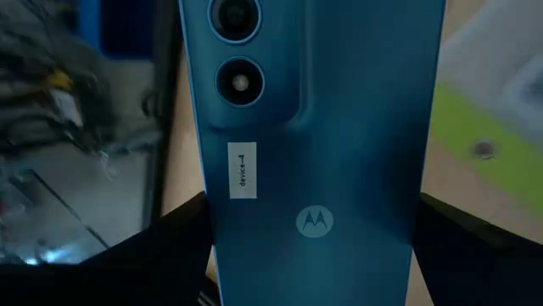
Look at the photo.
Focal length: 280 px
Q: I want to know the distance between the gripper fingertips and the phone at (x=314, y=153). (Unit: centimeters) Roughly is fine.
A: 3 centimeters.
